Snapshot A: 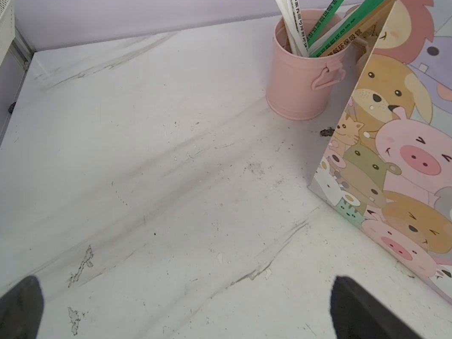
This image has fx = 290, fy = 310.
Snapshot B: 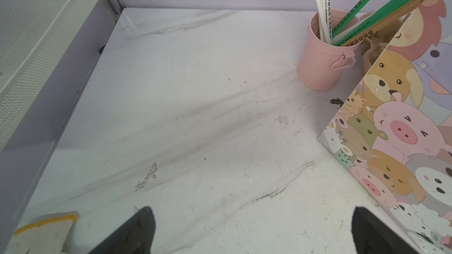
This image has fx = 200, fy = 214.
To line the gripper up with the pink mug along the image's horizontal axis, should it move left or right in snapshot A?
right
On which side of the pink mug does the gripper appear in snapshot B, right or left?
left
